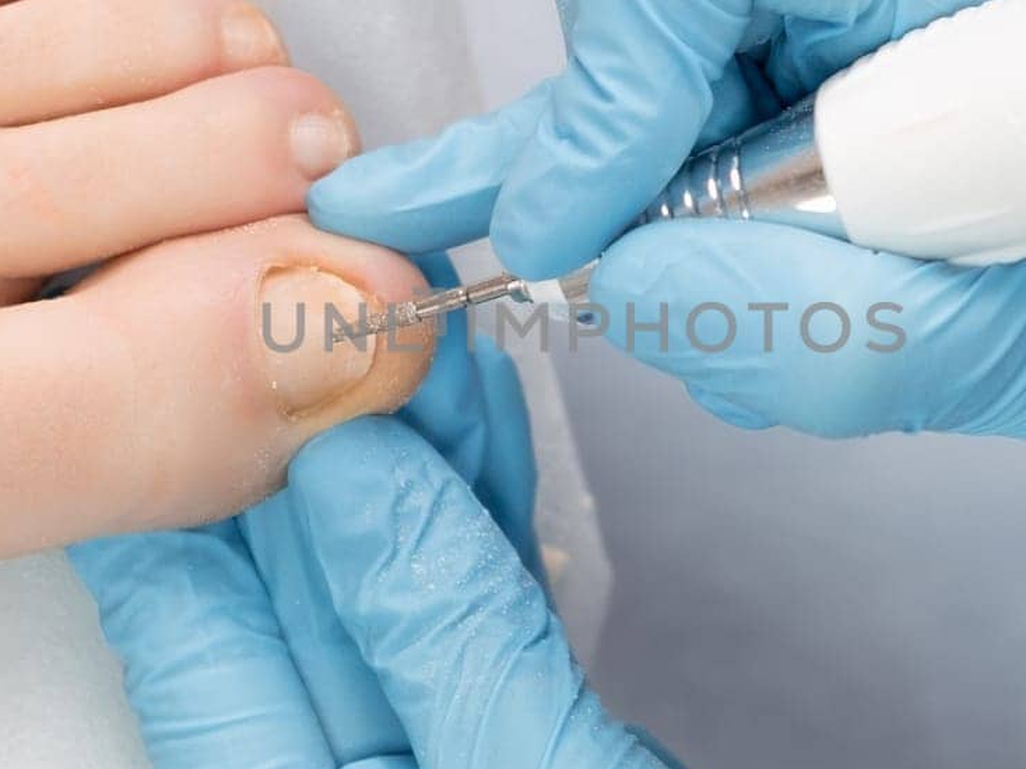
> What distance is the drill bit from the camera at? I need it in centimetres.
The drill bit is at a depth of 30.1 cm.
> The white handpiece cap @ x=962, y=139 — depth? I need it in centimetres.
The white handpiece cap @ x=962, y=139 is at a depth of 26.3 cm.
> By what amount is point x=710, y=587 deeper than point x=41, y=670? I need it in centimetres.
The distance from the camera to point x=710, y=587 minus the distance to point x=41, y=670 comes out to 8.0 cm.
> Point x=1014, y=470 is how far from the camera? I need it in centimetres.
Point x=1014, y=470 appears at a camera distance of 39.7 cm.
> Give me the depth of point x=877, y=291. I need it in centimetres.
The distance from the camera to point x=877, y=291 is 28.4 cm.
